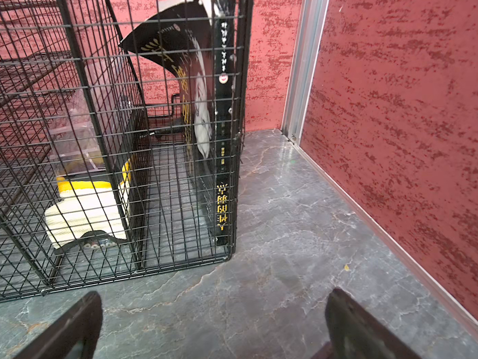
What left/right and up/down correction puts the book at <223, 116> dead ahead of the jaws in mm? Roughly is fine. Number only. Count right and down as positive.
(+12, -45)
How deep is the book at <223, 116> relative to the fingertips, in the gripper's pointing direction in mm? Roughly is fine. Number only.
113
